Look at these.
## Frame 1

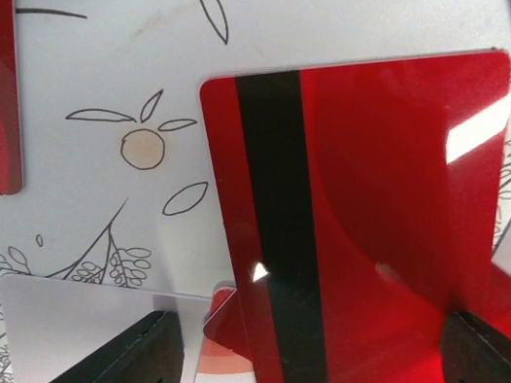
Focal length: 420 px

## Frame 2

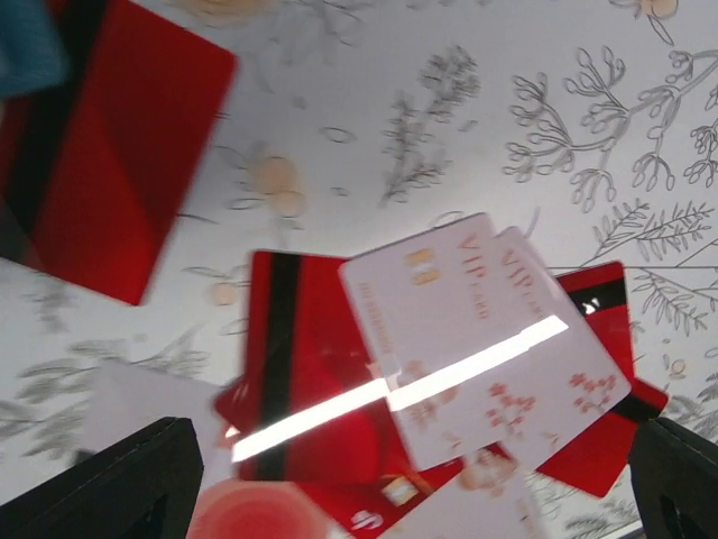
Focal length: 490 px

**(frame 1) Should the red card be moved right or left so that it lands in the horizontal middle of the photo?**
left

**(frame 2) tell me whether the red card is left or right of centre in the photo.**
left

